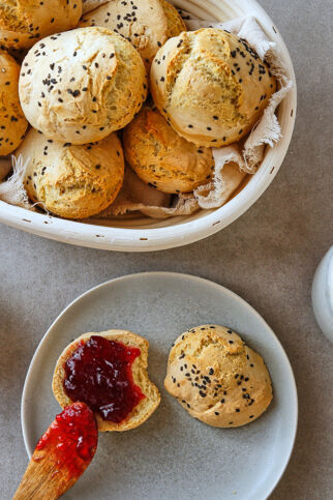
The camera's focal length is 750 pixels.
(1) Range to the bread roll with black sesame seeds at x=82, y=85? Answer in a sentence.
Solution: It's roughly 18 in from the lens.
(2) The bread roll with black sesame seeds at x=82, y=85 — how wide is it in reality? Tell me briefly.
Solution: Looks like 3 in.
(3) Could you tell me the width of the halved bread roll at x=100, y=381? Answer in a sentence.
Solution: My estimate is 3 in.
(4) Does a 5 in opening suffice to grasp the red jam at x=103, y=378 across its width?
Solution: yes
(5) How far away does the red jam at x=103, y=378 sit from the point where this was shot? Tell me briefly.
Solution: Roughly 22 in.
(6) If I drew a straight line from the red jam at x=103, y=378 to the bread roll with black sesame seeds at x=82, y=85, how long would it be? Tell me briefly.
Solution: Just about 8 in.
